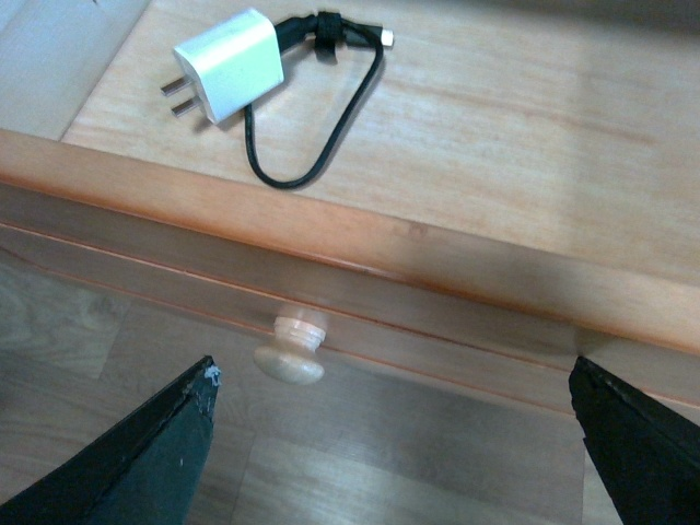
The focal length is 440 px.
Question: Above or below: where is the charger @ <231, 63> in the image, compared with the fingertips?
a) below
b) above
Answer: b

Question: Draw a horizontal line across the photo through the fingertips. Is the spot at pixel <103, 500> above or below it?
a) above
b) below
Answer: b

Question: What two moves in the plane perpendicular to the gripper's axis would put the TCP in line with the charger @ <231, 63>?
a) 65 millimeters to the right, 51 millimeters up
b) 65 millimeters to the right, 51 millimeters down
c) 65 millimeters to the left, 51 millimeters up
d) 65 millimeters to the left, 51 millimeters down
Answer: c

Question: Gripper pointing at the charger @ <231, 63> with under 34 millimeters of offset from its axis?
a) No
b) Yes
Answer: a

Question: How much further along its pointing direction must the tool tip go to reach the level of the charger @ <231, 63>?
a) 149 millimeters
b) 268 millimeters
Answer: a

